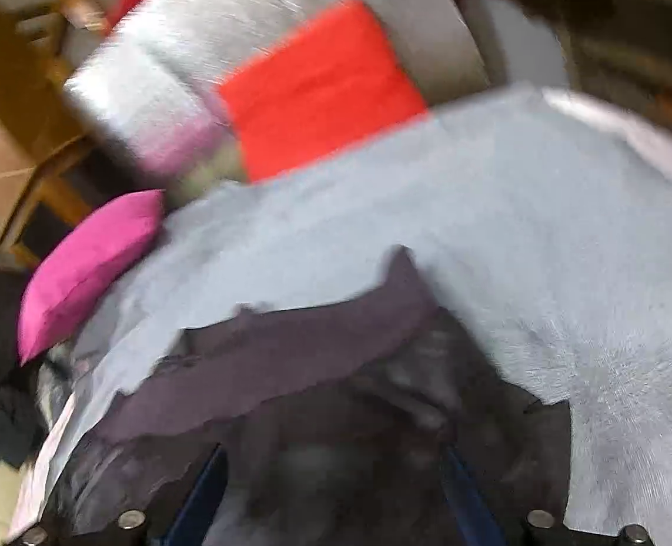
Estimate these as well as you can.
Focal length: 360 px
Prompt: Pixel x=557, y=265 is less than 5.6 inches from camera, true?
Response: No

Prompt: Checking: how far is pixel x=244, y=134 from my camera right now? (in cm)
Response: 75.6 centimetres

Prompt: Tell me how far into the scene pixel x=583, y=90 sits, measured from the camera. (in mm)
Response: 659 millimetres

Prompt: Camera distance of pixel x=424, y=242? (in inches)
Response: 12.6 inches

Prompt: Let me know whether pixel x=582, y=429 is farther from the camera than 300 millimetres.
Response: No

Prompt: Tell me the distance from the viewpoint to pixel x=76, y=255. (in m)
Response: 0.560 metres

